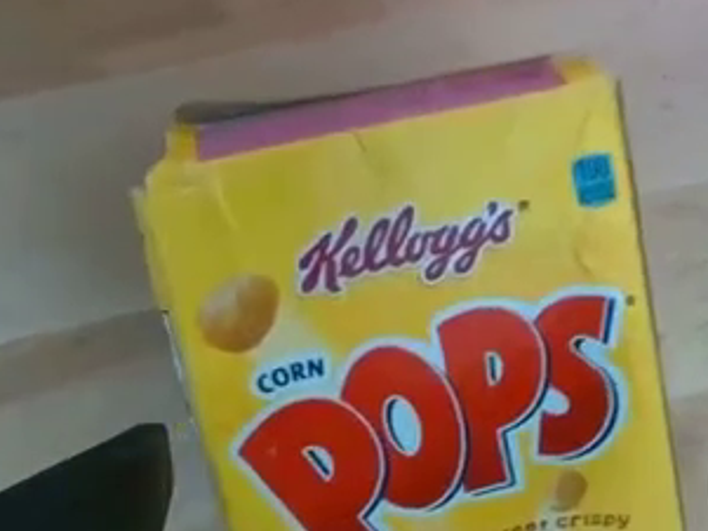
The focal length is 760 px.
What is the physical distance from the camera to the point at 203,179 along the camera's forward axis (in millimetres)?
107

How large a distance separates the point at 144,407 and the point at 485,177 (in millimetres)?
82

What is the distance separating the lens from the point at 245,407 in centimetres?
11.0

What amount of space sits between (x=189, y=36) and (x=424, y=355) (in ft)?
0.25

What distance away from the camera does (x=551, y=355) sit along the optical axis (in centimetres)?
11.5

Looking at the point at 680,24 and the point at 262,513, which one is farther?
the point at 680,24

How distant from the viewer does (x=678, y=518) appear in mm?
121

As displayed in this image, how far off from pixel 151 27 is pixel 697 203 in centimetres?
11.5

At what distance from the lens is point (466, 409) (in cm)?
11.4

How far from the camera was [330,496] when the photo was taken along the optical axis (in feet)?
0.37

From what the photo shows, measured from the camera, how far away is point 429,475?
114mm

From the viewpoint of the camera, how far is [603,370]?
0.12 meters

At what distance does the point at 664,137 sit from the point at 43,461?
0.465 ft

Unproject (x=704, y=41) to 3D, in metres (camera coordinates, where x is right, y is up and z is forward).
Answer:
(0.072, 0.046, 0.158)

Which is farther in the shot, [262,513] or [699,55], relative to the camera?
[699,55]

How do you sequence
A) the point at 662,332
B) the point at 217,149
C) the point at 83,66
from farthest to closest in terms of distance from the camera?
the point at 662,332, the point at 83,66, the point at 217,149

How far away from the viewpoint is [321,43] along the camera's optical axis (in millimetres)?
148

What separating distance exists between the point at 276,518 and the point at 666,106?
0.374 feet

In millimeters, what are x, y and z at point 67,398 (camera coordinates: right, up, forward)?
(-55, -26, 147)

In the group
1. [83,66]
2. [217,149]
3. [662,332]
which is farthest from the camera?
[662,332]

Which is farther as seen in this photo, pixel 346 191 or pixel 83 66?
pixel 83 66

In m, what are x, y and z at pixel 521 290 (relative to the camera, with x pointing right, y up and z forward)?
(0.025, -0.004, 0.114)

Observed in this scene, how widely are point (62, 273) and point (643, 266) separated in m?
0.10
